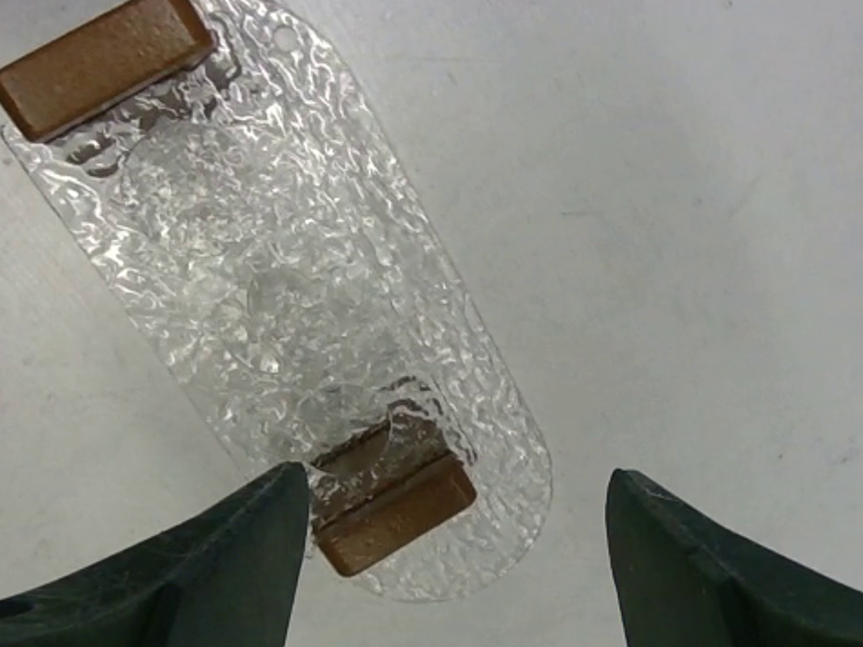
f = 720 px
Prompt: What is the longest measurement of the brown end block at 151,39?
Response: Roughly 59 mm

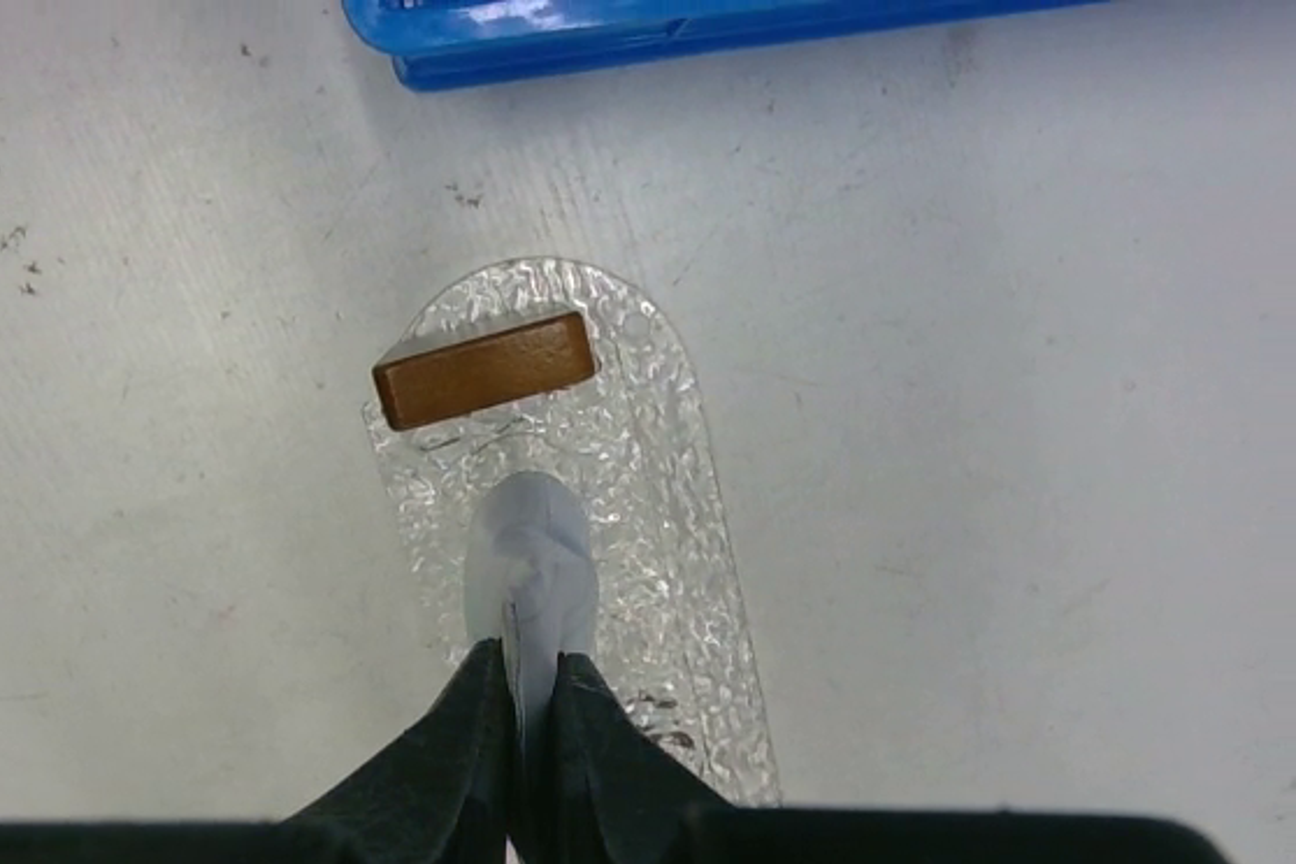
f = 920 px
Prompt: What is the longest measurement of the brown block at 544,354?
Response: Roughly 58 mm

